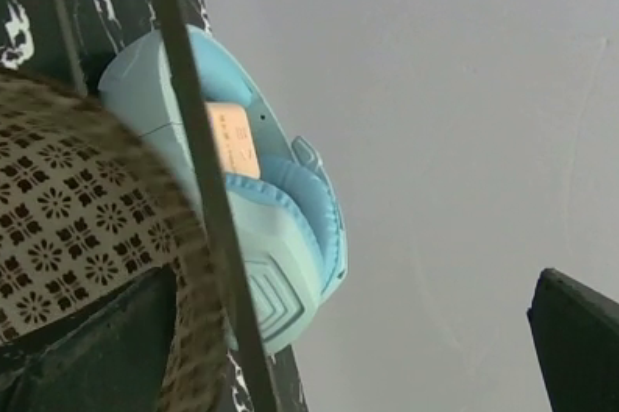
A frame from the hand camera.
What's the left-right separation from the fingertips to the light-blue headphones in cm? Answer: Left 3.7cm
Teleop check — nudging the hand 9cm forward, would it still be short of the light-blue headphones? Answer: Yes
